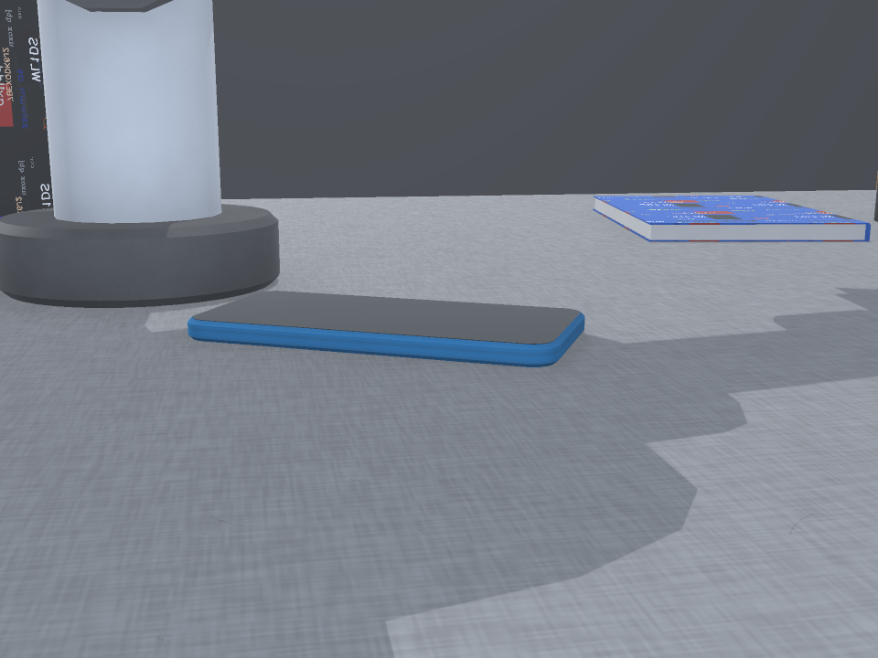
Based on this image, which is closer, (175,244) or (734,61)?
(175,244)

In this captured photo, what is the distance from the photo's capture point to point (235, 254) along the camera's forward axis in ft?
1.534

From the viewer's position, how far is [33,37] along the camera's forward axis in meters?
0.628

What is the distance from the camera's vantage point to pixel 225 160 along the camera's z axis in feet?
3.731

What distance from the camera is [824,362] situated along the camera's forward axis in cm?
35.4

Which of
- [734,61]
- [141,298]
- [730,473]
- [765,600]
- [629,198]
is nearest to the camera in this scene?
[765,600]

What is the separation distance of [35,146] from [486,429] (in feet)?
1.543

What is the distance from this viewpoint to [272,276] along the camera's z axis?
19.60 inches

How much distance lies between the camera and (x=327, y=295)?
433 millimetres

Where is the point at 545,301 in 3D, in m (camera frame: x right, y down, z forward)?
(0.049, -0.013, 0.466)

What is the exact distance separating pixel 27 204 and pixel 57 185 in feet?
0.597

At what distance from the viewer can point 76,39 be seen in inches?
17.71

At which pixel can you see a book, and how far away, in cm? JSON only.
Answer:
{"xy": [726, 219], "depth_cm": 69.4}

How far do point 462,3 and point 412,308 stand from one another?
82.9cm

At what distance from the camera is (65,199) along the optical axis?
1.549 ft

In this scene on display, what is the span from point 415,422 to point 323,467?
0.043 metres

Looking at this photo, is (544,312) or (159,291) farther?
(159,291)

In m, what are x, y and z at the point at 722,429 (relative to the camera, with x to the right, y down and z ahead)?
(0.078, 0.028, 0.279)
